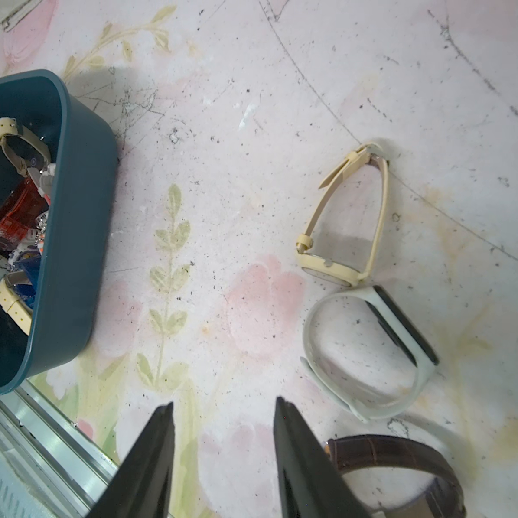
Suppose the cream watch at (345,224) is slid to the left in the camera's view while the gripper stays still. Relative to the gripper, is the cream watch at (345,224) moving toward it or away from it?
Toward it.
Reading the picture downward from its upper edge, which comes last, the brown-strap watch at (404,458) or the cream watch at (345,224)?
The brown-strap watch.
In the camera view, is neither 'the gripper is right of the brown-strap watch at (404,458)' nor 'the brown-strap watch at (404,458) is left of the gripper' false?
No.
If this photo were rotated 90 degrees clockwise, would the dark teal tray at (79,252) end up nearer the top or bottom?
Top.
